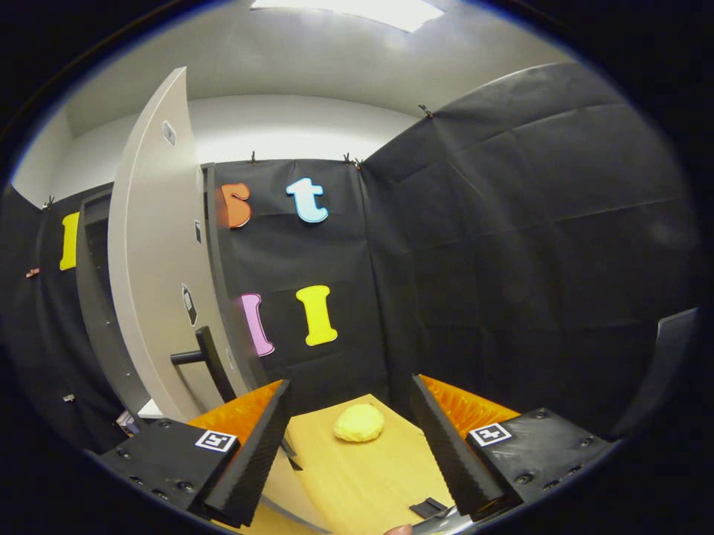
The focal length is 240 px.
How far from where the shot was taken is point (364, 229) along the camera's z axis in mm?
1347

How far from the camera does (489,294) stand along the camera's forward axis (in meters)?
0.728

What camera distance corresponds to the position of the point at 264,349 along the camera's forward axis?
3.224 ft

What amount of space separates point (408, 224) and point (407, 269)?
0.237m

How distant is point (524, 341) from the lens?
60.4cm

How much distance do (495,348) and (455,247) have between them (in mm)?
447

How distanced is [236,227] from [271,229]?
176 mm

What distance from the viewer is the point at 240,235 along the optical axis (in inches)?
40.39

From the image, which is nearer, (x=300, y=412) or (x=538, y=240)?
(x=538, y=240)

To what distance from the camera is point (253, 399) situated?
0.107 m

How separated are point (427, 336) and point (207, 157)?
62.34 inches

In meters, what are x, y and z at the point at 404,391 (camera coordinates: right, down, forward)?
(0.282, 0.809, 1.188)

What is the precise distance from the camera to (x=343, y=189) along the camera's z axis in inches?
52.34

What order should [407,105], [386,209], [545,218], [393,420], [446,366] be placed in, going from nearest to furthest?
[545,218] → [393,420] → [446,366] → [386,209] → [407,105]

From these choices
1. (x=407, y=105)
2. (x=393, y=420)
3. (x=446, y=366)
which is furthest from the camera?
(x=407, y=105)

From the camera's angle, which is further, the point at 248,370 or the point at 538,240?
the point at 538,240

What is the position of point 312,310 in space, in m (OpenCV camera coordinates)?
(-0.223, 0.246, 1.150)

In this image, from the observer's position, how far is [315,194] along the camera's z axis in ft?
4.076

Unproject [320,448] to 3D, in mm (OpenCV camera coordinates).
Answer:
(-117, 702, 583)

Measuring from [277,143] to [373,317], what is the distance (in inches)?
52.83

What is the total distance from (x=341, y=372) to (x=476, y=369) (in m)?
0.708

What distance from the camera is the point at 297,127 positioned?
1367mm

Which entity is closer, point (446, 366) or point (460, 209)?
point (460, 209)
